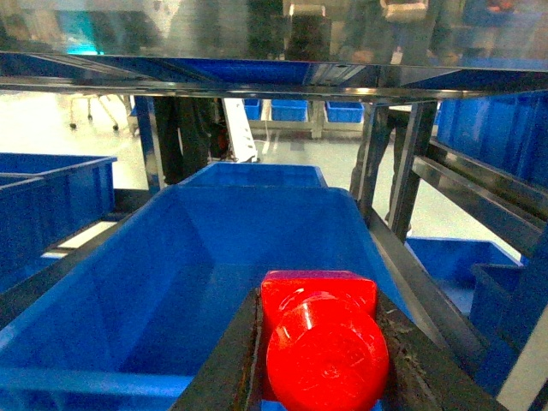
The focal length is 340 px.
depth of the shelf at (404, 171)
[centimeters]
97.9 centimeters.
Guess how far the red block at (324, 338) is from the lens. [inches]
2.8 inches.
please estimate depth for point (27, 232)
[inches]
28.5 inches.
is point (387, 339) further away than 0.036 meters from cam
Yep.
